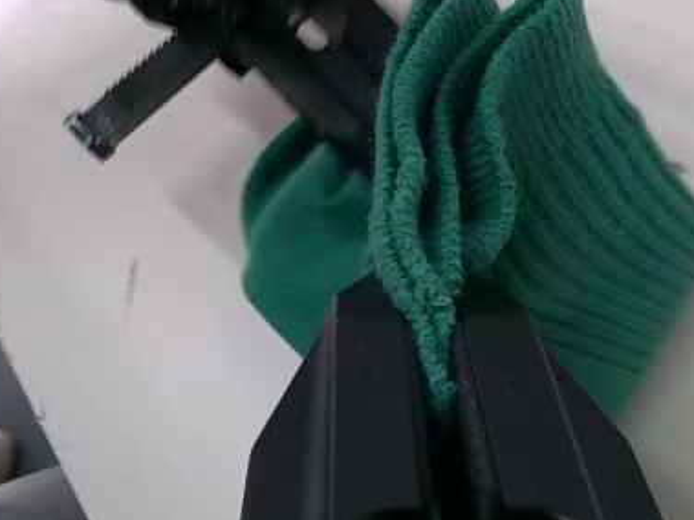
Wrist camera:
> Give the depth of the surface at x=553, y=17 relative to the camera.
97 mm
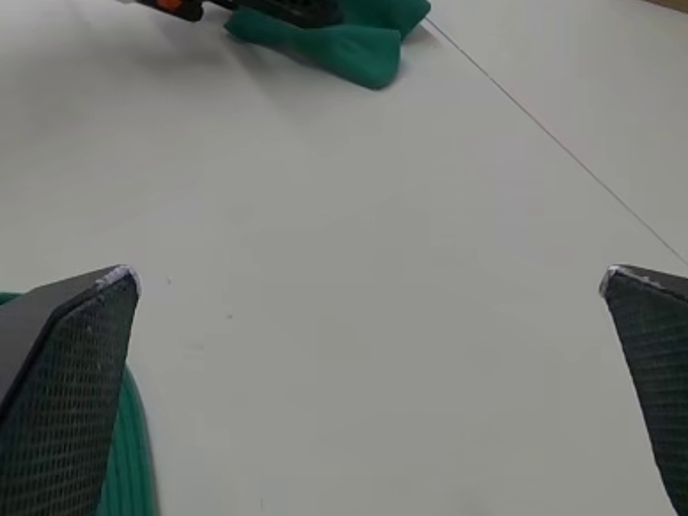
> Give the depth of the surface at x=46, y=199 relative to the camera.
296 mm
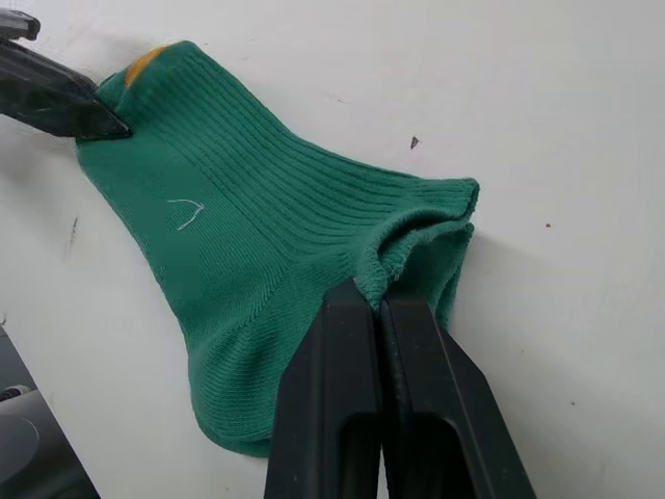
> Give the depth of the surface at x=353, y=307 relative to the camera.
74 mm
